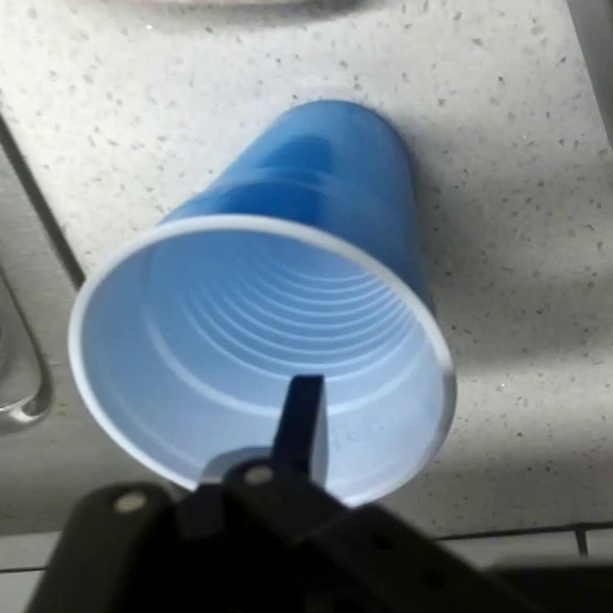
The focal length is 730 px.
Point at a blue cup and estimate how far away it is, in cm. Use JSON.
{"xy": [265, 290], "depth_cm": 22.8}
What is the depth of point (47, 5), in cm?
24.0
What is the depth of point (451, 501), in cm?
36.9
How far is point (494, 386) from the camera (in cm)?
32.3
